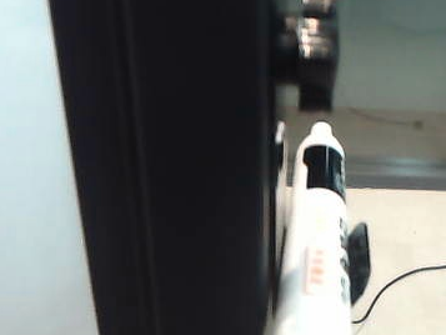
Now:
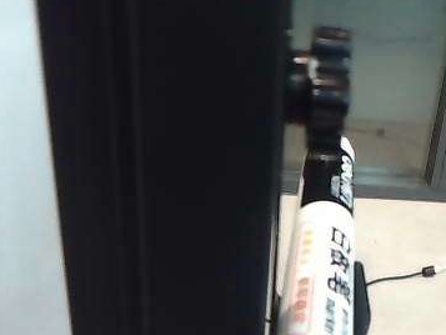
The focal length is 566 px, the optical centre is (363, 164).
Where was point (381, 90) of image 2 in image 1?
[419, 82]
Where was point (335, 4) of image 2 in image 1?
out of view
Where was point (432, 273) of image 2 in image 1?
out of view
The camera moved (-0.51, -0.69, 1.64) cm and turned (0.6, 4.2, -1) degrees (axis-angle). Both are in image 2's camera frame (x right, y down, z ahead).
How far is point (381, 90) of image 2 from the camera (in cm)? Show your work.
Match in image 1: (419, 82)
Lens distortion: small
Corrected for the turn = (419, 82) rotated by (-0.6, -4.2, 1) degrees = (379, 89)
Parallax in x = 379 - 381 = -2 px, too small to triangulate
Depth by eye: about 161.0 cm
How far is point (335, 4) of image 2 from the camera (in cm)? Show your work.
Match in image 1: out of view, so can't triangulate
Depth by eye: about 148.7 cm
